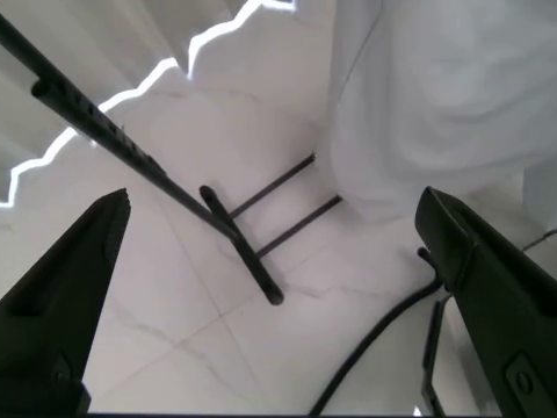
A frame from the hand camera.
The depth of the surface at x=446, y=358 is 68.9 cm.
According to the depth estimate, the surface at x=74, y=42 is 103.9 cm from the camera.
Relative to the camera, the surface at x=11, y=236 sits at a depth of 120.2 cm.
